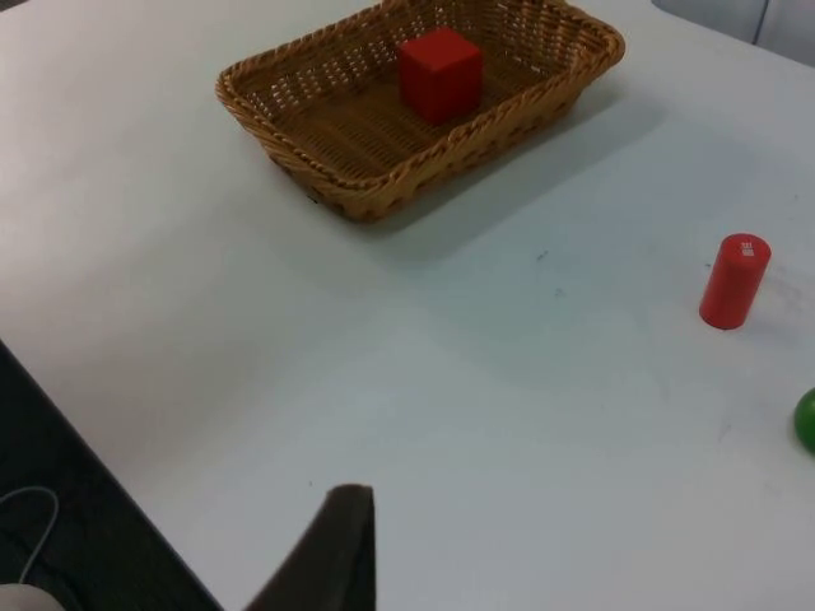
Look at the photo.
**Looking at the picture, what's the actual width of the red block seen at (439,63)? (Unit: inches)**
The red block seen at (439,63): about 2.6 in.

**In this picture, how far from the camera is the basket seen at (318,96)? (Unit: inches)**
Roughly 25.8 in from the viewpoint.

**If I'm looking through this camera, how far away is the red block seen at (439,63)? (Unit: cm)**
Roughly 60.2 cm from the viewpoint.

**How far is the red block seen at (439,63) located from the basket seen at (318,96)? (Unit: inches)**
Around 4.5 in, point to point.

